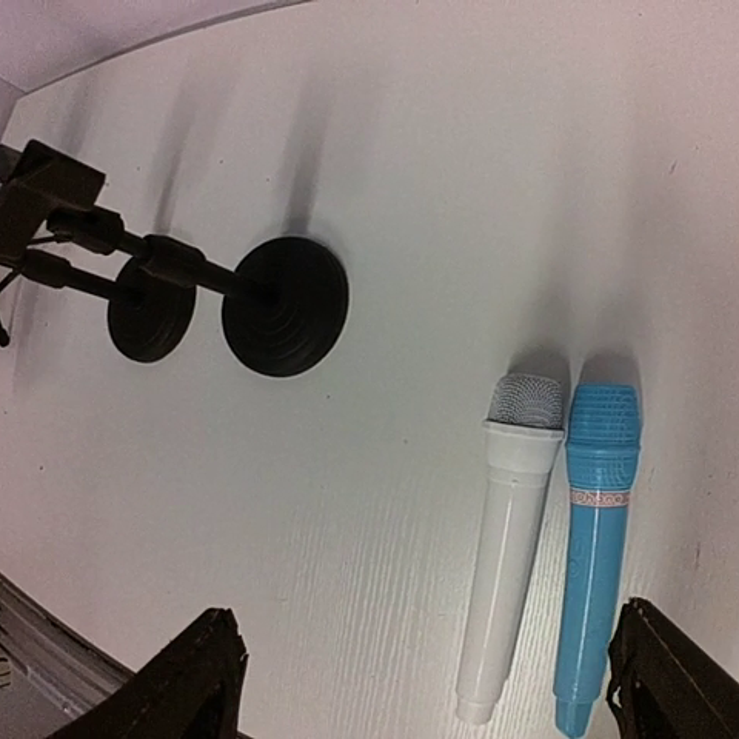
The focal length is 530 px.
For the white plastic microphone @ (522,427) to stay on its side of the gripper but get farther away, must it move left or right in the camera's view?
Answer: Right.
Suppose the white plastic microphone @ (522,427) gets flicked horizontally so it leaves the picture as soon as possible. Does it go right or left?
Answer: Right.
